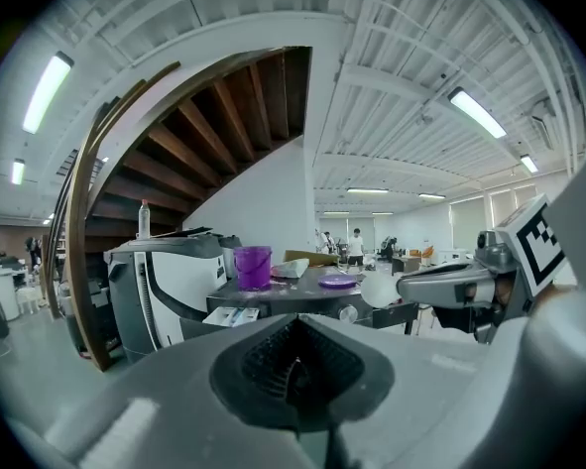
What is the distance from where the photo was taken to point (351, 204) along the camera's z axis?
427.3 cm

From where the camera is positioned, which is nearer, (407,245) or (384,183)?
(384,183)

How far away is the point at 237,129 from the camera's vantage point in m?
1.189

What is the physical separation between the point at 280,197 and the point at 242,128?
2.962 feet

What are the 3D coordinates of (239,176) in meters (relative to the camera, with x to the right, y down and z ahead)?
(-0.691, -0.748, 1.824)

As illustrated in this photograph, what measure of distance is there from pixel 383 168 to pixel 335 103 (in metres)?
1.963

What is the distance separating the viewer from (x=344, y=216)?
464.8 centimetres

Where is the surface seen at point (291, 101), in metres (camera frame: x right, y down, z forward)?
(-0.025, -1.435, 1.321)

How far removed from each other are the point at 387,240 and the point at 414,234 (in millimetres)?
1204

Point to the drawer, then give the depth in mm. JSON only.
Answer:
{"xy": [232, 315], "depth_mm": 410}

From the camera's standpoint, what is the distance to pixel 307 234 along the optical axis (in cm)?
192.0

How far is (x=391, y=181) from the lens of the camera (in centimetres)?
348.1

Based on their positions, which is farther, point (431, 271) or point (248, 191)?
point (248, 191)

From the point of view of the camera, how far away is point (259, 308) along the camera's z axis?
0.451 meters

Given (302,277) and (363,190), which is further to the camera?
(363,190)

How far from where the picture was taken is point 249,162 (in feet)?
5.909

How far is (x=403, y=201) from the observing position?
4.207m

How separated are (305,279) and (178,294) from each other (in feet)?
2.016
